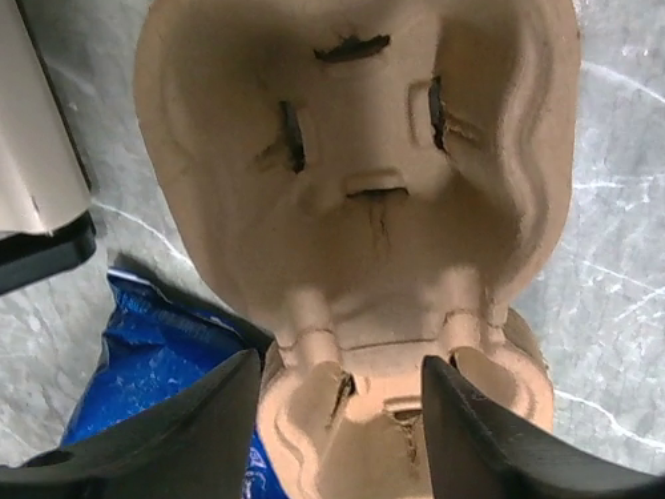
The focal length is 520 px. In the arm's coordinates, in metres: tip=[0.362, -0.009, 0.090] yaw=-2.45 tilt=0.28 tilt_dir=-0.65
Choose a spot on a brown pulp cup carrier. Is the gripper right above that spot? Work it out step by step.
Brown pulp cup carrier: pixel (359, 145)
Going straight down, the gripper lands at: (345, 328)
Error right in the picture ≈ 0.002 m
Error up in the picture ≈ 0.045 m
Picture right, in the arm's axes = (cos(yaw), sin(yaw)) = (cos(-2.45), sin(-2.45)) = (-0.770, -0.638)
Picture up, in the arm's axes = (-sin(yaw), cos(yaw)) = (0.638, -0.770)
Move = error right × picture right + error up × picture up = 0.002 × (-0.770, -0.638) + 0.045 × (0.638, -0.770) = (0.027, -0.036) m
Goal = tip + move = (0.362, -0.009) + (0.027, -0.036) = (0.389, -0.045) m
Distance to move = √(0.027² + (-0.036)²) = 0.045 m
Lined up (within 0.02 m)? 0.045 ≥ 0.02, so no
